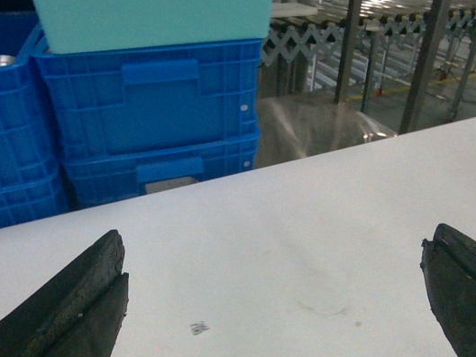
Prompt: Give the end-effector-frame move to the big teal box @ (97, 4), all three parts. Report lengths in cm. A rough figure will do. Count right and down and forward as positive.
Response: (-18, -1, 40)

